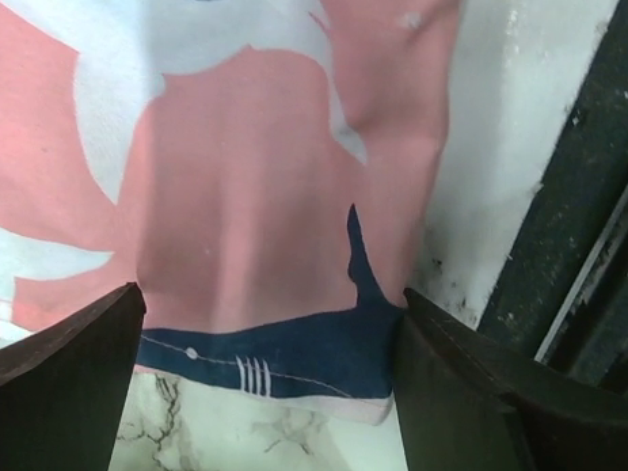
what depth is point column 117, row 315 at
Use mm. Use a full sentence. In this image, the depth of point column 117, row 315 is roughly 126 mm.
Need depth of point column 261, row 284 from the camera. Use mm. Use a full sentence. The distance between the lens and point column 261, row 284 is 143 mm.
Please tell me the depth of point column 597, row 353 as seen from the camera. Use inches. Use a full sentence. Point column 597, row 353 is at a depth of 6.2 in.
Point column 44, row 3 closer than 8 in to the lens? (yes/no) Yes
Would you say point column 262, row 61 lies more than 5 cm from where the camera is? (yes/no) Yes
